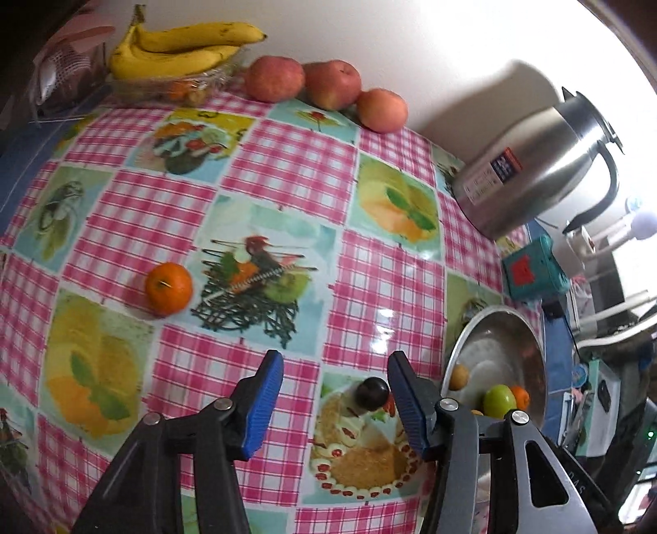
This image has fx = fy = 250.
Operator: Pixel <315, 170> — depth? Tell me briefly.
Robot: Roughly 0.236 m from the viewpoint.
Operator: Give the depth of pixel <164, 421> relative to the camera. Tell me briefly.
Robot: 0.062 m.
Operator: How far is pixel <134, 392> from where the picture was taken? Tell me briefly.
Robot: I'd estimate 0.127 m.
